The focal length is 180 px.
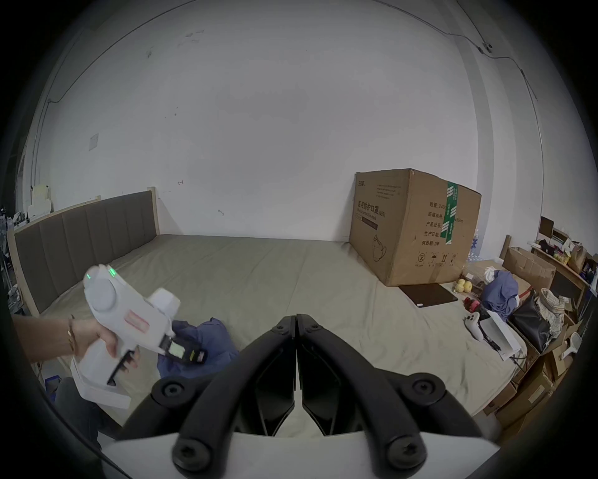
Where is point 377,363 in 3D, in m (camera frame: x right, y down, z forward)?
(0.195, 0.305, 0.341)

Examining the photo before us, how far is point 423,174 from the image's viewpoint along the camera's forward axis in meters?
0.55

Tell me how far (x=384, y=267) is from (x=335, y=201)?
60.6 centimetres

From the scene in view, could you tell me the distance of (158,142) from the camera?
0.94 m

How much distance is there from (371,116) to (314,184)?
0.66m

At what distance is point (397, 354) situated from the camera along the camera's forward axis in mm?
359

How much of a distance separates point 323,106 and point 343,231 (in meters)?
0.89

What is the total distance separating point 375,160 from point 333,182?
13.86 inches

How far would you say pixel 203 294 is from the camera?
551mm

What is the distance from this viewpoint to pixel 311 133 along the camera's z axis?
101.9 cm

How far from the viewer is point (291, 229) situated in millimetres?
1220

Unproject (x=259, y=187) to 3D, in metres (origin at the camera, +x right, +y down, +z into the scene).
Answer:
(-0.264, -0.347, 1.122)

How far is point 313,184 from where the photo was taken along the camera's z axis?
113.2cm

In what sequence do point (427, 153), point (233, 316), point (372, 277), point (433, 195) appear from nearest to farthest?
point (233, 316) → point (433, 195) → point (372, 277) → point (427, 153)

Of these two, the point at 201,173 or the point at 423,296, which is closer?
the point at 423,296

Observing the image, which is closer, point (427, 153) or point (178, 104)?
point (178, 104)

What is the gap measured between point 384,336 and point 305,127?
1.18m

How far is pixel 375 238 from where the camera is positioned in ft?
2.77

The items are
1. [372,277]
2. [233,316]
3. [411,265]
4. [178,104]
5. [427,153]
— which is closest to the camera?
[233,316]

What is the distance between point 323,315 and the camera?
1.698 ft

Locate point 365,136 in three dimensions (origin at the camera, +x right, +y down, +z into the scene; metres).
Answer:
(0.455, -0.711, 1.026)

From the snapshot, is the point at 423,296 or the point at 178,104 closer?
the point at 423,296

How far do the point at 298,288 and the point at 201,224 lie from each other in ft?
3.05
